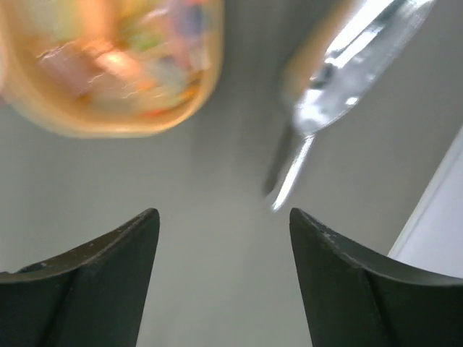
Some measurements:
The forward offset of the metal scoop at column 356, row 43 from the gripper's fingertips along the gripper's axis is 9.9cm.
Looking down the gripper's axis, the fingertips are behind the oval tan tray at column 40, row 101 by 4.3cm.
The left/right gap between the gripper fingers and the oval tan tray at column 40, row 101 measures 9.5cm left.
Lining my fingers up with the metal scoop at column 356, row 43 takes a sideways move of 8.4cm right.
